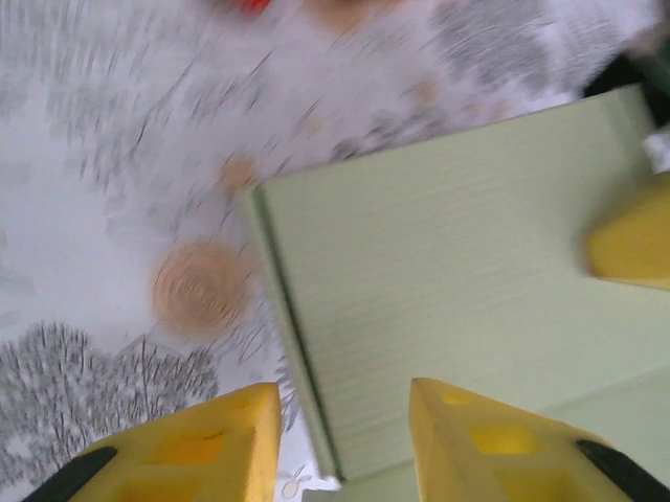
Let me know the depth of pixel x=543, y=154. 151 mm from the camera.
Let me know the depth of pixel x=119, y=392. 156 mm from the camera.
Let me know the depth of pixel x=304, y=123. 207 mm from the camera.
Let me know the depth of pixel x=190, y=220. 174 mm from the camera.
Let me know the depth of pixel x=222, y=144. 184 mm from the camera.
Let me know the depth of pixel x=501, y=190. 146 mm from the camera.
